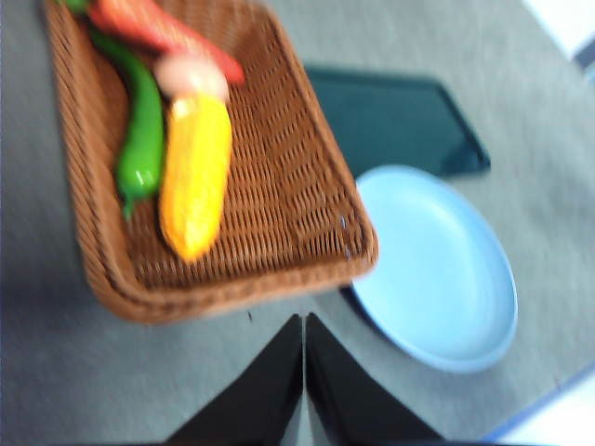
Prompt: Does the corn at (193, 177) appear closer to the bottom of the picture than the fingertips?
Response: No.

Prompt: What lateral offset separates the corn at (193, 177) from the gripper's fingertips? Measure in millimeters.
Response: 75 mm to the left.

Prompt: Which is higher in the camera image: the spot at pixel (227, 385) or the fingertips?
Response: The fingertips.

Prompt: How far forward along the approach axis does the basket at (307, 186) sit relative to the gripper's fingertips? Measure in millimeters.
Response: 240 mm.

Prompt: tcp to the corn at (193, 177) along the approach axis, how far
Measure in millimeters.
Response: 171 mm.

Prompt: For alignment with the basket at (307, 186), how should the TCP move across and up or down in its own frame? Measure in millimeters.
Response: 1 mm to the right, then 24 mm down.

